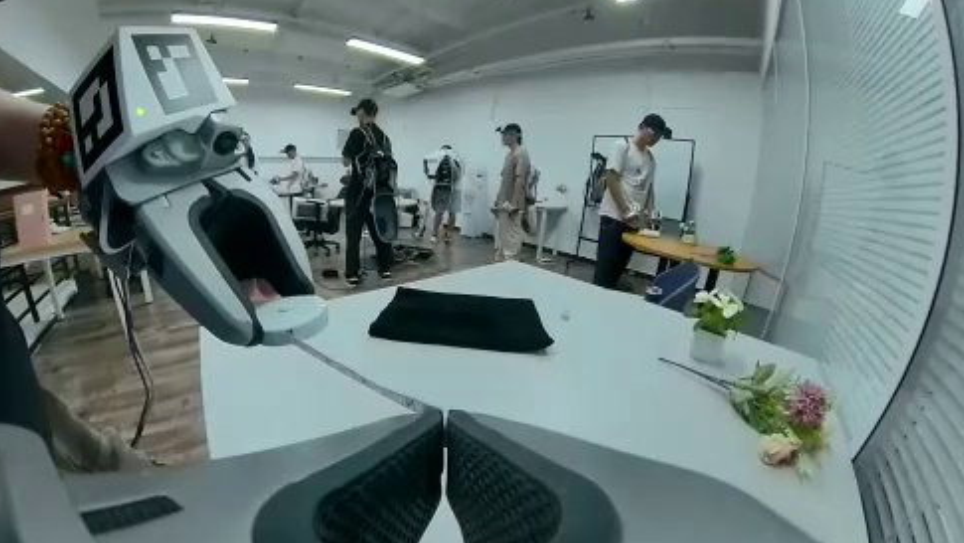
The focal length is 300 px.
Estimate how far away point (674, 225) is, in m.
2.792
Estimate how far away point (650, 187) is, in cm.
217.1
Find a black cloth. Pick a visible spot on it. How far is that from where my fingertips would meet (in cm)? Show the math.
Where the fingertips would meet: at (427, 408), depth ~ 10.7 cm
Black cloth: at (420, 317), depth ~ 62.0 cm
Forward = object depth - fingertip depth = 62.0 - 10.7 = 51.3 cm
Right of the fingertips ~ -4.7 cm
Down from the fingertips ~ 5.1 cm
Distance = sqrt(forward**2 + right**2 + down**2) = sqrt(51.3**2 + (-4.7)**2 + 5.1**2) = 51.8 cm
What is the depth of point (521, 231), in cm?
334.3
